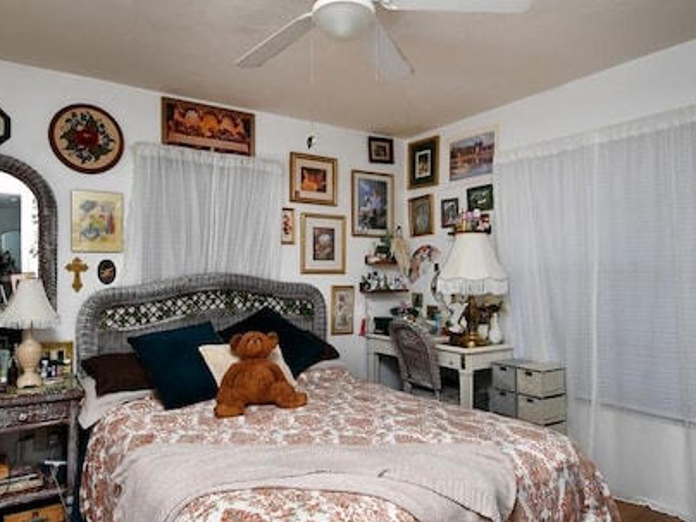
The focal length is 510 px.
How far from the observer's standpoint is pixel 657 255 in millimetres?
2997

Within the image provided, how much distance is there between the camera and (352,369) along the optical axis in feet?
13.9

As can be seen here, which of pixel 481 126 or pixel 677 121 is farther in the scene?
pixel 481 126

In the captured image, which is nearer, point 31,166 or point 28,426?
point 28,426

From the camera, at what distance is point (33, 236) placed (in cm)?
287

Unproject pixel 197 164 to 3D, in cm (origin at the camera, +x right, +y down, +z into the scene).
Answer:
(-104, -66, 343)

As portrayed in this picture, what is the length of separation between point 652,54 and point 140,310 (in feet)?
11.0

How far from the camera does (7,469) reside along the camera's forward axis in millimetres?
2505

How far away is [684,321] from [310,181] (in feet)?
8.46

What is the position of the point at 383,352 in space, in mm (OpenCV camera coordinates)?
(269, 734, 4117)

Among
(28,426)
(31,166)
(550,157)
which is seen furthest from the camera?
(550,157)

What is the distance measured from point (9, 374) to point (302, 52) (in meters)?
2.40

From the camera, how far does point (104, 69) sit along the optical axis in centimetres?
297

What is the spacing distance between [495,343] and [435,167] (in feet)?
5.05

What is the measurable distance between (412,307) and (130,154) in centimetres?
256

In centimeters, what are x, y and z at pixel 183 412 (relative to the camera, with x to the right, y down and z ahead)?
(-83, 76, 247)

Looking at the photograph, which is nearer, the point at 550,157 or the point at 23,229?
the point at 23,229

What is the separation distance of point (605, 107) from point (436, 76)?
3.38 ft

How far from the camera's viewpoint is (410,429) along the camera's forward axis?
7.29 feet

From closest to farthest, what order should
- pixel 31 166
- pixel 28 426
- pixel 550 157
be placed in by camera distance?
pixel 28 426
pixel 31 166
pixel 550 157

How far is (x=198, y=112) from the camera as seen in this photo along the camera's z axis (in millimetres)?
3516

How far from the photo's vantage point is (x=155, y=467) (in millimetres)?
1749

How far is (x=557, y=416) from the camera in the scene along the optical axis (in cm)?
328
